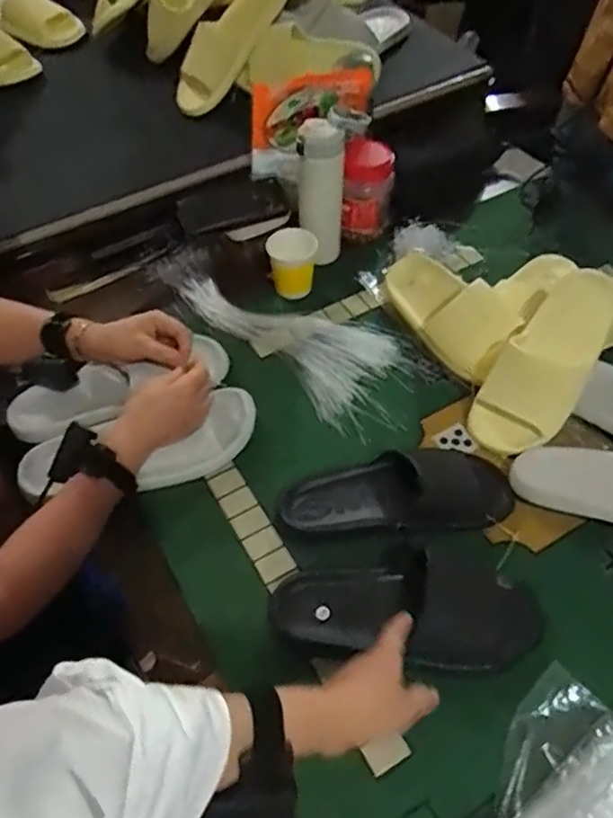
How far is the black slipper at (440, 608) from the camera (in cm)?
64.9
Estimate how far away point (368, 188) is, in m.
0.977
